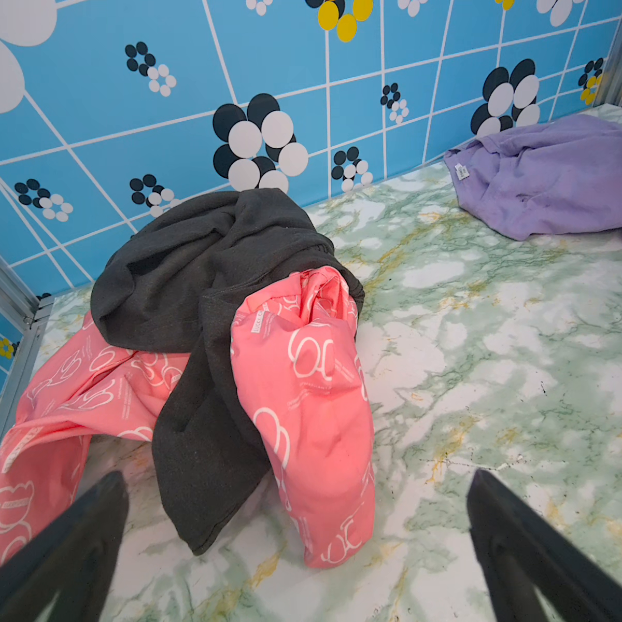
1. Tell me the gap between the fingertips and the black garment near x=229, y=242. In millimeters, please. No need to be exact.
The fingertips are 312 millimeters from the black garment.
